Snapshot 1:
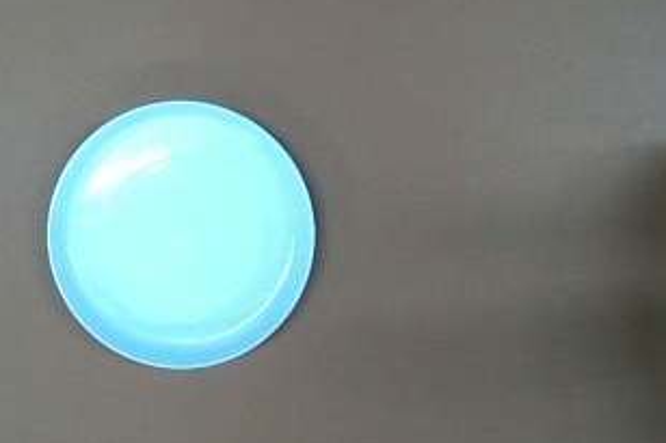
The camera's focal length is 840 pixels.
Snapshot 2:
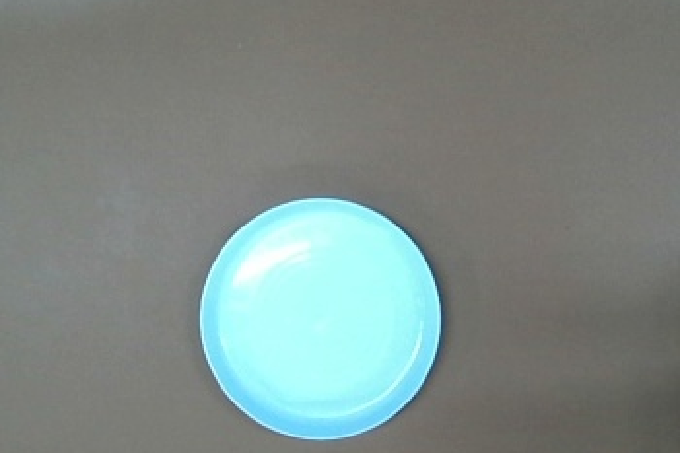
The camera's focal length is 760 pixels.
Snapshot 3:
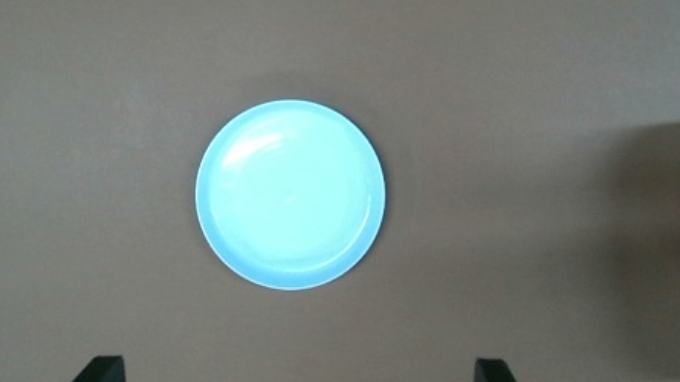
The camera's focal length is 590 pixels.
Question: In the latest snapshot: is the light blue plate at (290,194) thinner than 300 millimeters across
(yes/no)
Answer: Yes.

